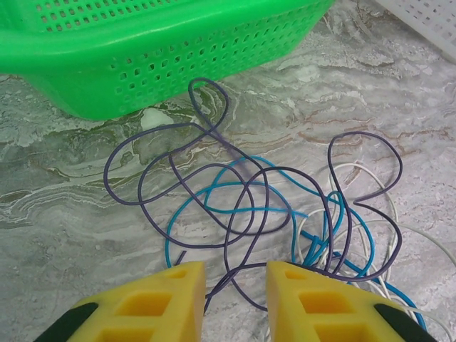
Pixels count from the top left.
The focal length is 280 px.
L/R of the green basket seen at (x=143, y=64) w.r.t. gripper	Left.
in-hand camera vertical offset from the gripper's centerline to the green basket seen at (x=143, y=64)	6.0 centimetres up.
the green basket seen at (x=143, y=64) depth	13.4 centimetres.
